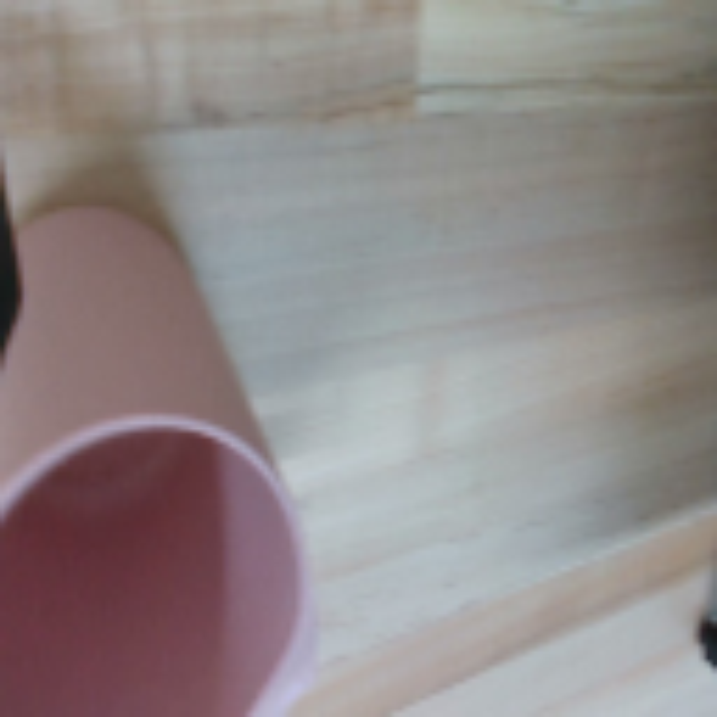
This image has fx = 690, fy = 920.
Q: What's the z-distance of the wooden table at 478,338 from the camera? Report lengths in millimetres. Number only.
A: 297
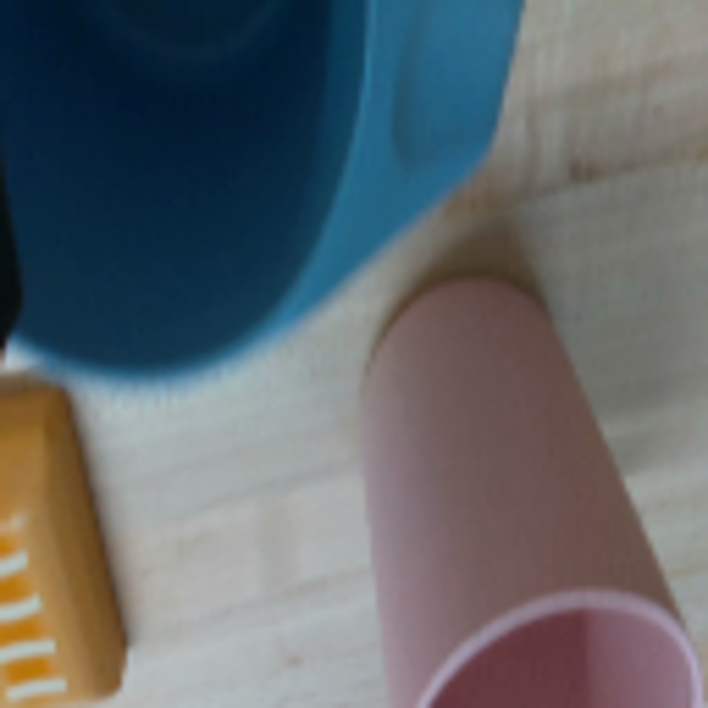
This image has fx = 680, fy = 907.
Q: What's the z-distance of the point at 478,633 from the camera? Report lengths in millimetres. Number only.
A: 147
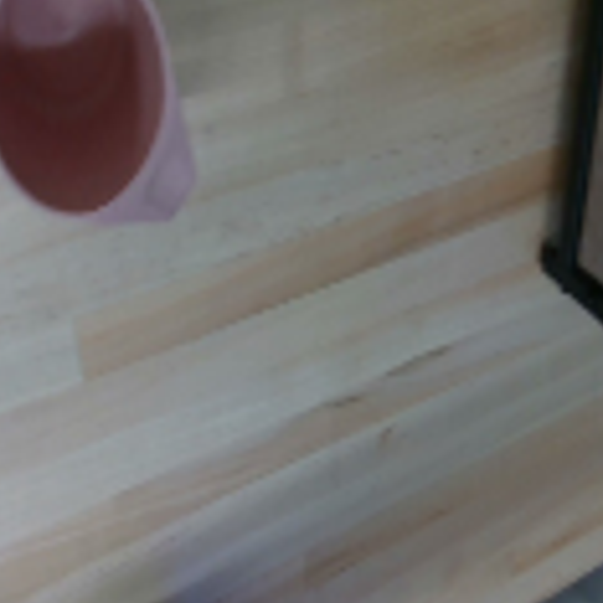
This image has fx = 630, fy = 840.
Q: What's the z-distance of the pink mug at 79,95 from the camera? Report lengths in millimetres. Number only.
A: 355
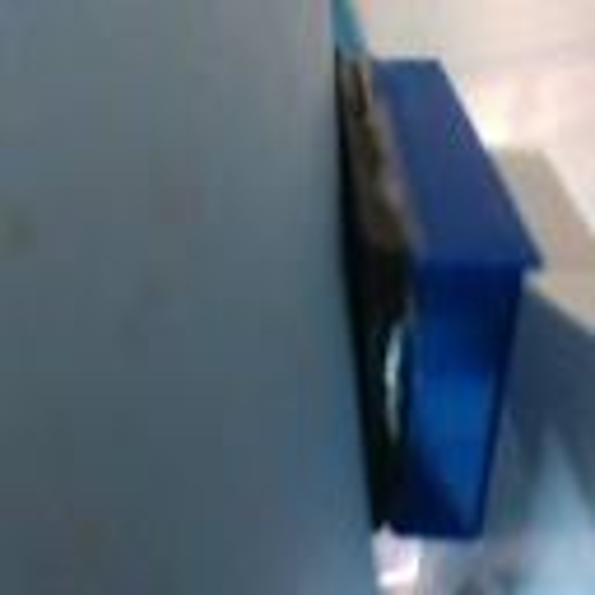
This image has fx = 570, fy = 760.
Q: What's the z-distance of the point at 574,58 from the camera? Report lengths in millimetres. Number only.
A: 327
